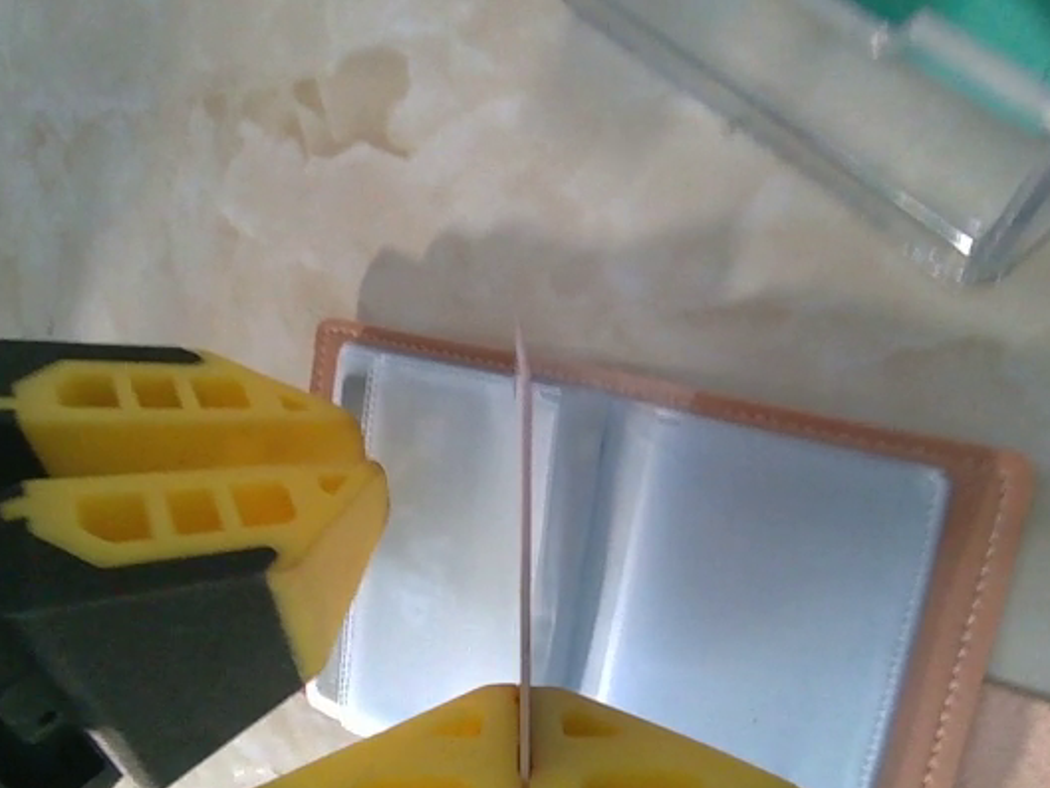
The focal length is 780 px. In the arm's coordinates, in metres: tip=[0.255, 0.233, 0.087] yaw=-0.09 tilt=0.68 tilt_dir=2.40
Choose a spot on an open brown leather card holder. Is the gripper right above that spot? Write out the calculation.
Open brown leather card holder: pixel (771, 566)
Where the gripper would land: (713, 590)
Gap right in the image ≈ 0.011 m
Gap up in the image ≈ 0.005 m
Image right, in the arm's axes = (cos(yaw), sin(yaw)) = (cos(-0.09), sin(-0.09)) = (0.996, -0.090)
Image up, in the arm's axes = (-sin(yaw), cos(yaw)) = (0.090, 0.996)
Move = gap right · image right + gap up · image up = 0.011 · (0.996, -0.090) + 0.005 · (0.090, 0.996) = (0.011, 0.004) m
New position = tip + move = (0.255, 0.233) + (0.011, 0.004) = (0.266, 0.237) m
Distance to move = √(0.011² + 0.004²) = 0.012 m
Lined up (within 0.02 m)? 0.012 < 0.02, so yes
